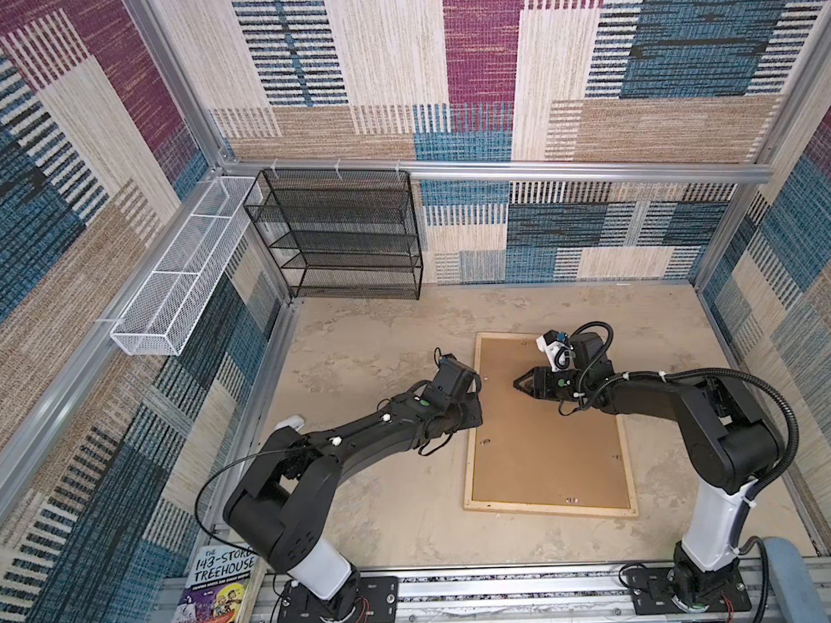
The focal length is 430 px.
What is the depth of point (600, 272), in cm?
125.5
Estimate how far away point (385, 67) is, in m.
0.813
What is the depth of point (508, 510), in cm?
84.1
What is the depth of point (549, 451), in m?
0.903
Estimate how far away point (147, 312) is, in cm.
70.9
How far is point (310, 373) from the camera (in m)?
1.054
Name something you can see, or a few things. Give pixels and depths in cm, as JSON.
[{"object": "white wire mesh basket", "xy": [161, 316], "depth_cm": 71.4}, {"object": "black wire mesh shelf", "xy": [330, 233], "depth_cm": 112.5}, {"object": "aluminium front rail", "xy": [812, 609], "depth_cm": 70.9}, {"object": "grey blue padded object", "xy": [800, 601], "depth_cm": 71.6}]
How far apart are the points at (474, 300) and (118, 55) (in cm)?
84.9
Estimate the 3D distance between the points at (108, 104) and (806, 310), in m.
1.300
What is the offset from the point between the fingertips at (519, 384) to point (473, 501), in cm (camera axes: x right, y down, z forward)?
-10.1, 21.0, -13.2
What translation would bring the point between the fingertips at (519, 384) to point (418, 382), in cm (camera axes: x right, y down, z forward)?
-19.4, -3.5, -24.3
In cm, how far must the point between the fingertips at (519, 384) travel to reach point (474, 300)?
32.9
